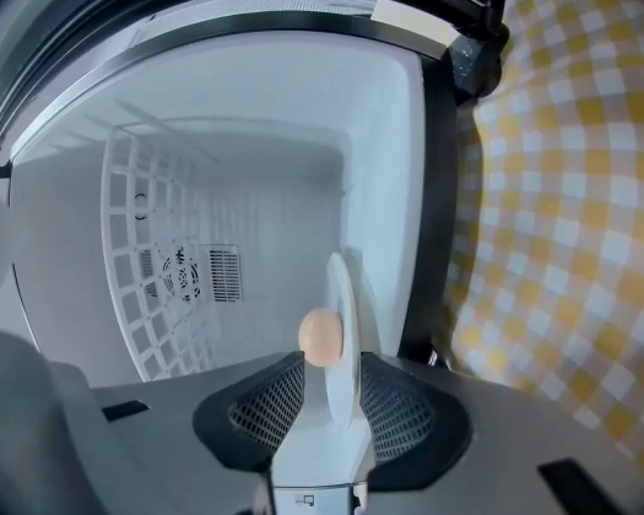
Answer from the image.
Q: What's the range from the camera to the egg? Reply in plain English.
A: 14.3cm from the camera.
Q: How far does the camera sit from the point at column 185, row 189? Reply in plain English.
A: That's 20.7cm.
